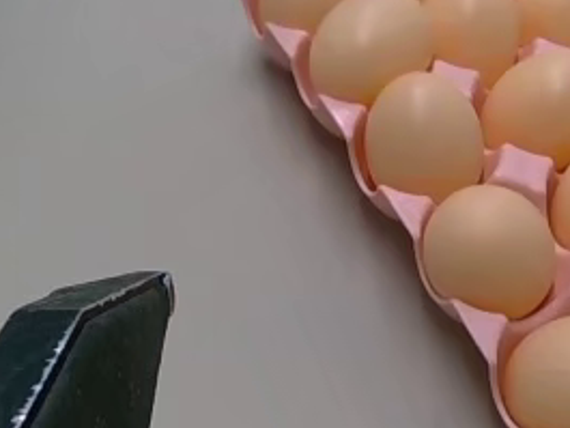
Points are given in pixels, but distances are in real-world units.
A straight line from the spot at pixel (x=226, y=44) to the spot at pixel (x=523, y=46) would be 12 centimetres long.
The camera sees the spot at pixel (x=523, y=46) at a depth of 32 centimetres.
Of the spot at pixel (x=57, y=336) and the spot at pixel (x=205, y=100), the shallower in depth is the spot at pixel (x=57, y=336).
